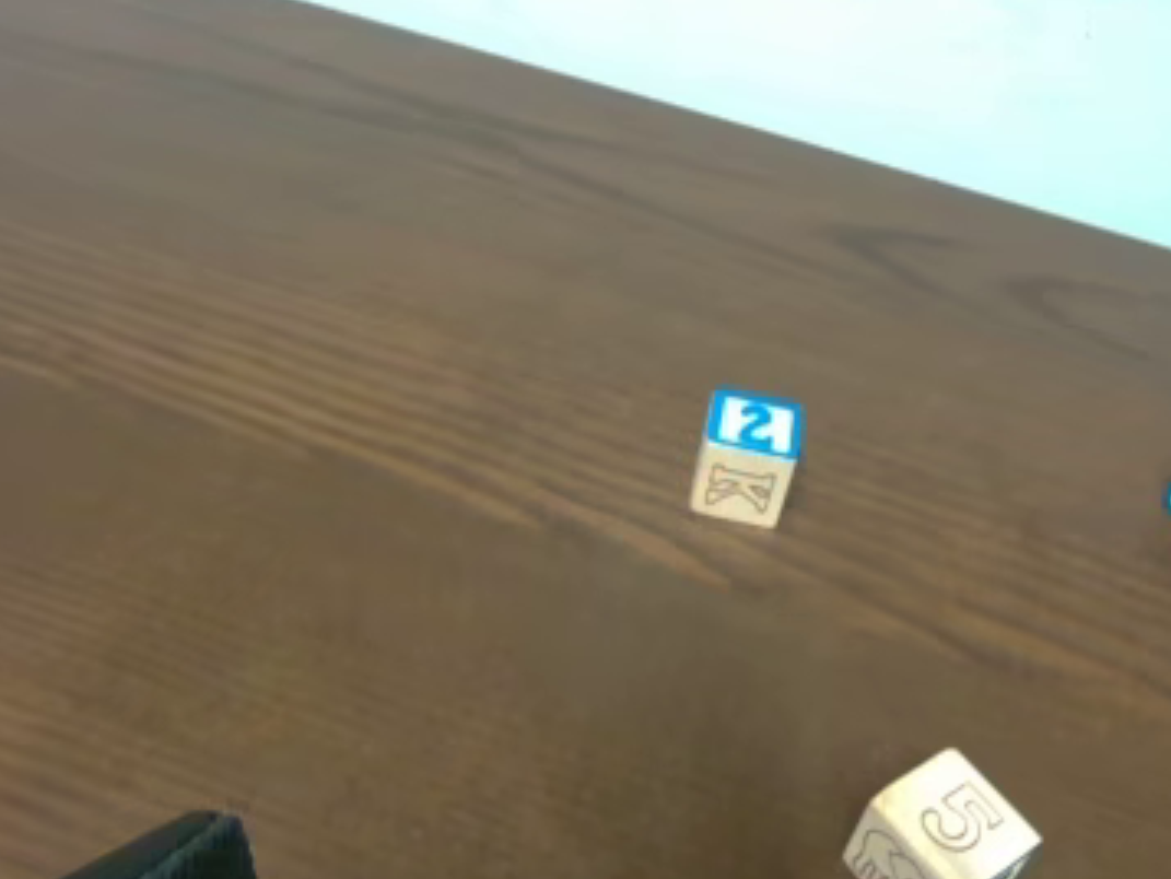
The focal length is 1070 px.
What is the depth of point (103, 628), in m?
0.27
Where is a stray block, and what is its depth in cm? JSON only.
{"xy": [752, 424], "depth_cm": 33.5}
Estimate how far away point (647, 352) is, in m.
0.41
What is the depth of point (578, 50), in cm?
60.8
